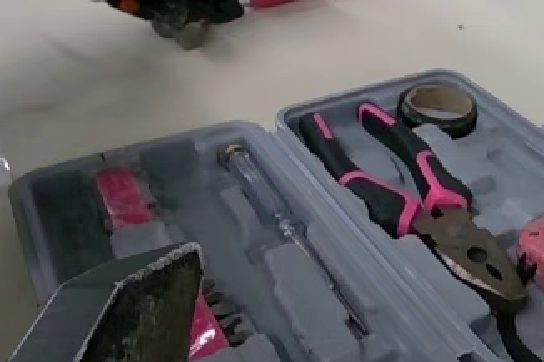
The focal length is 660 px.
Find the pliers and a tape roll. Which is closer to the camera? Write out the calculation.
Pliers: at (469, 249), depth ≈ 26.9 cm
Tape roll: at (448, 107), depth ≈ 35.6 cm
Comparison: 26.9 < 35.6
Closer: pliers
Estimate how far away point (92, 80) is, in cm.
40.5
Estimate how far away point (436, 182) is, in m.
0.297
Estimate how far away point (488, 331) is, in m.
0.244
